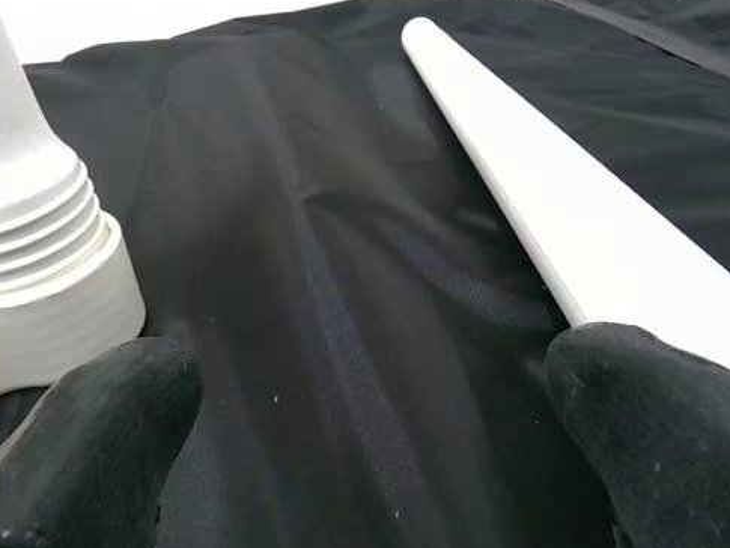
Prompt: If I'm looking through this camera, how far away is the spot at pixel x=249, y=330?
(A) 21.7 centimeters
(B) 160.4 centimeters
(C) 42.3 centimeters
(D) 82.4 centimeters
Response: (A)

Prompt: From where the camera sits, does the spot at pixel x=568, y=411 lie nearer than the spot at pixel x=283, y=306?
(A) No
(B) Yes
Response: (B)

Prompt: Which is closest to the camera between the spot at pixel x=705, y=261 and the spot at pixel x=702, y=6?
(A) the spot at pixel x=705, y=261
(B) the spot at pixel x=702, y=6
Response: (A)

Prompt: Work out how far the spot at pixel x=163, y=319 is from the camera's viewpoint.
(A) 2.6 centimeters
(B) 11.1 centimeters
(C) 22.9 centimeters
(D) 5.4 centimeters
Response: (C)

Prompt: How far is the spot at pixel x=675, y=474 from where the picture was taken?
(A) 12.2 centimeters
(B) 7.3 centimeters
(C) 4.4 centimeters
Response: (B)

